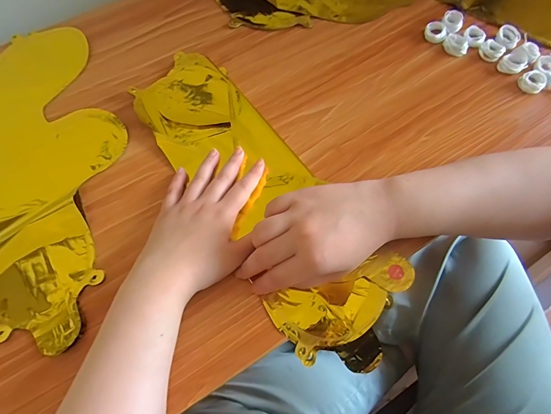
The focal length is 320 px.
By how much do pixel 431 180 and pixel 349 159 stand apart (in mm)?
104

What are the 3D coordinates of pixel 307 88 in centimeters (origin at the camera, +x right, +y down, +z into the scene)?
(4.3, -15.4, 42.2)

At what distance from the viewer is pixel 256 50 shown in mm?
450

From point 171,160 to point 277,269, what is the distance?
0.643 ft

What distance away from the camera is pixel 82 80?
0.455m

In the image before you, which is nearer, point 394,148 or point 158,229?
point 158,229

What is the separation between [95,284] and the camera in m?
0.340

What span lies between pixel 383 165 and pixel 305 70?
174mm

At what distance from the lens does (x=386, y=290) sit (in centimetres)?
30.4

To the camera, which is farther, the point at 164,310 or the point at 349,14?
the point at 349,14

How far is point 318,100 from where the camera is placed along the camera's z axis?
16.26 inches

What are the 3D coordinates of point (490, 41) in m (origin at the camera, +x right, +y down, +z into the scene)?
(0.287, -0.221, 0.413)

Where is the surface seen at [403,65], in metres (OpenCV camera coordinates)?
(0.170, -0.188, 0.420)

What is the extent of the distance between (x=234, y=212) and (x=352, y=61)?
26.7 centimetres

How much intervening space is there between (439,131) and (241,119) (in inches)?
9.40

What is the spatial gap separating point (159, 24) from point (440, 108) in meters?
0.411

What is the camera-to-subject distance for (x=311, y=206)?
28.1 cm

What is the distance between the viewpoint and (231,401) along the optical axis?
43.1 cm

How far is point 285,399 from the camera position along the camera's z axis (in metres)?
0.431

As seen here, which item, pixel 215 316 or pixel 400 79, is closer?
pixel 215 316

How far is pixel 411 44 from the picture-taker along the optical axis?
1.423ft

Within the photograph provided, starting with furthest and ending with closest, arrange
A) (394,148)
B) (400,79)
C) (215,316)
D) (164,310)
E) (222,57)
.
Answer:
(222,57) > (400,79) > (394,148) > (215,316) > (164,310)

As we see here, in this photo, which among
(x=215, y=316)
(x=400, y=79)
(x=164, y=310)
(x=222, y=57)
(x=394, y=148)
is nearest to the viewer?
(x=164, y=310)
